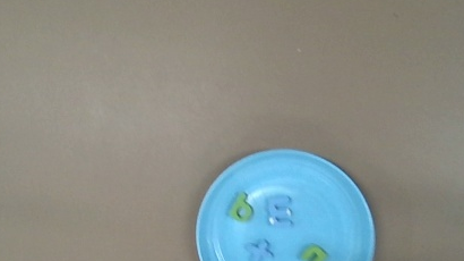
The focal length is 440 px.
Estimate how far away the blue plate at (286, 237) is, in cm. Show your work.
Actual span ≈ 20.1 cm
Edge pixels: (196, 237), (374, 237)
Span in the image = 374 - 196 = 178 px
Depth = focal length × actual span / span in the image = 440 × 20.1 / 178 = 49.7 cm
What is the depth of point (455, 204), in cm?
49.0
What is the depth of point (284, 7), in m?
0.504
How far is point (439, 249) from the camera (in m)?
0.497
